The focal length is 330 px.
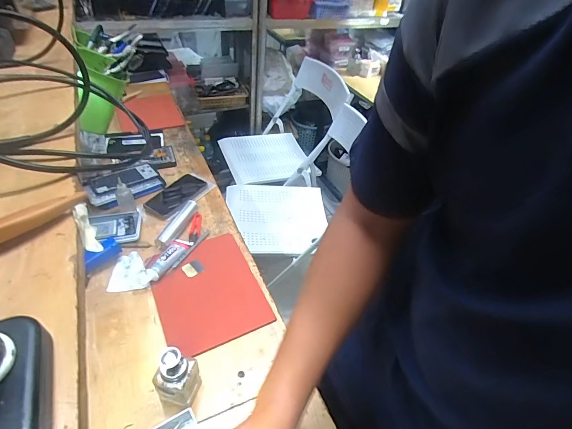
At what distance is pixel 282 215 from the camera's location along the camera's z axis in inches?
49.71

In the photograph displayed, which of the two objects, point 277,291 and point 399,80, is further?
point 277,291

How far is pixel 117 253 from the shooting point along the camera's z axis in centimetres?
69.7

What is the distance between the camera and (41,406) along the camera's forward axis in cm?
16.1

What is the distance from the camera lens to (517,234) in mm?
224

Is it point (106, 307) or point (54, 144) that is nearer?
point (54, 144)

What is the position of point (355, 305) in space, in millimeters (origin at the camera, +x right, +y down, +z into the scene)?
(79, 105, 379)

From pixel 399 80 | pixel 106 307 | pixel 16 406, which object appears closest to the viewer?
pixel 16 406

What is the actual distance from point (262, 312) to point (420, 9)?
0.56 m

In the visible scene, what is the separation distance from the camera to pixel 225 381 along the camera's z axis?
0.56m

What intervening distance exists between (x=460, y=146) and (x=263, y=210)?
105.3 centimetres

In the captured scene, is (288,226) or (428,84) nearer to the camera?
(428,84)

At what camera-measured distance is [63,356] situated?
185 millimetres

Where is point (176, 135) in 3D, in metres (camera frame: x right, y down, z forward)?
(-0.348, -0.250, 1.049)

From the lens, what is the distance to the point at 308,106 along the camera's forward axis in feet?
5.71

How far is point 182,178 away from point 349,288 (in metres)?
0.66

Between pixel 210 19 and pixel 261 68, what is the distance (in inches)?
12.08

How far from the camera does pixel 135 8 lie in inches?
43.17

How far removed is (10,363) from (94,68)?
60.5cm

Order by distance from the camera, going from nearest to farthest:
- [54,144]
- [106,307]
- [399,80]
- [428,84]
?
[428,84] < [399,80] < [54,144] < [106,307]

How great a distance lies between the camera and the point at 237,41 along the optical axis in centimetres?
145.9

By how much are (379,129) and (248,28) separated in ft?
3.83

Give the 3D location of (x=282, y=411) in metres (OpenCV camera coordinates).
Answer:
(-0.004, 0.199, 0.334)
